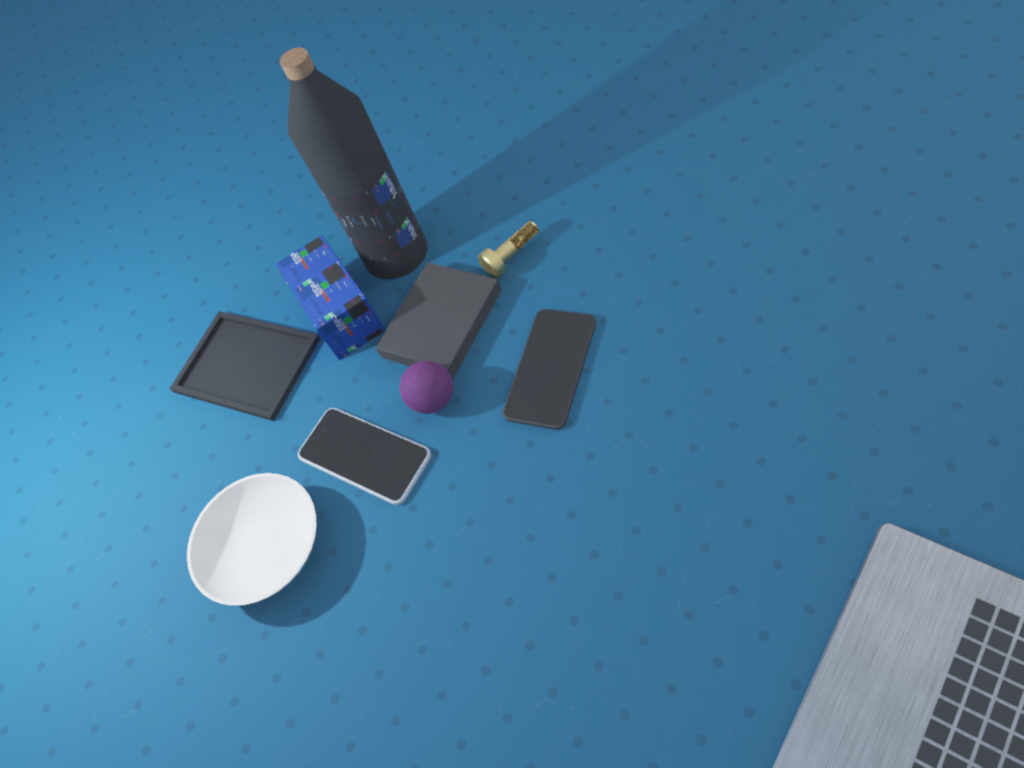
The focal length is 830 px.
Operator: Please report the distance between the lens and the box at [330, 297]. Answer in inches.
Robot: 38.9 inches
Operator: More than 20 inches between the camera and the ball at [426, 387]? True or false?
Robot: true
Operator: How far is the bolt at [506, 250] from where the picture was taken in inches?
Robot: 40.2 inches
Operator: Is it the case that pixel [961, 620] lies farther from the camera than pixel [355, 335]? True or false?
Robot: false
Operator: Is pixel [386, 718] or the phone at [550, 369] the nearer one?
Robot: pixel [386, 718]
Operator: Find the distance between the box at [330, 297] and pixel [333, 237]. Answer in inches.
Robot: 7.2 inches
